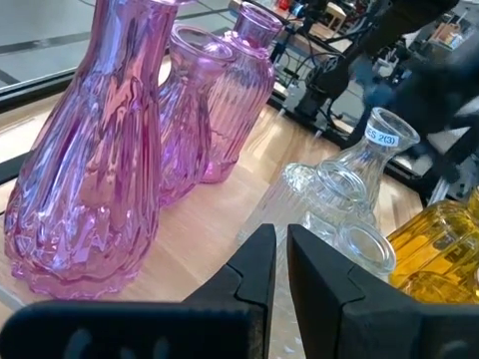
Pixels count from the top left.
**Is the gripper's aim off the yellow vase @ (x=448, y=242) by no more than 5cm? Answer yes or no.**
no

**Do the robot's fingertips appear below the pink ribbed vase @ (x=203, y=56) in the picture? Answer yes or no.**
Yes.

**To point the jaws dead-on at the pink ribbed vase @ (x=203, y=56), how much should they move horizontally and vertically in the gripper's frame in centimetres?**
Lining up the fingers on the pink ribbed vase @ (x=203, y=56) means moving them 3.8cm to the left and 6.0cm up.

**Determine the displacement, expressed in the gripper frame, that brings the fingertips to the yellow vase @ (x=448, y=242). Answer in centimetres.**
The hand-frame displacement from the fingertips to the yellow vase @ (x=448, y=242) is 10.8cm to the right, 4.6cm down and 7.5cm forward.

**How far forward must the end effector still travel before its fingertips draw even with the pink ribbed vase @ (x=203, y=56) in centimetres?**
Only counting the approach direction, the pink ribbed vase @ (x=203, y=56) is forward of the fingertip plane by 8.6cm.

